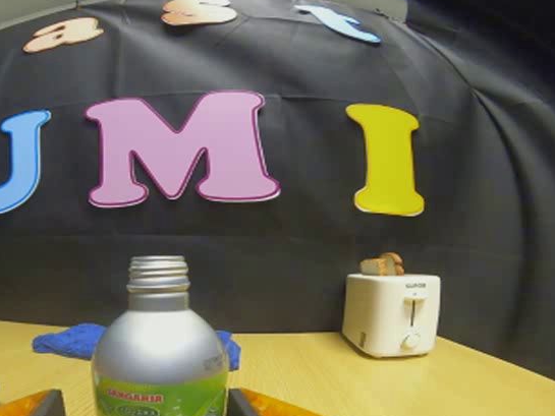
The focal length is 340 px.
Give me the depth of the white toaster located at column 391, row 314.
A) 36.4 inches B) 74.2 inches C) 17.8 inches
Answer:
C)
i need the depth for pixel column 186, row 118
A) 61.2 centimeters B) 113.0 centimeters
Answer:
A)
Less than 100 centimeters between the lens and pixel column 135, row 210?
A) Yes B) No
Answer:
A)
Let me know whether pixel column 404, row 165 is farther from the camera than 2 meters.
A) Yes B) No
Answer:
B)
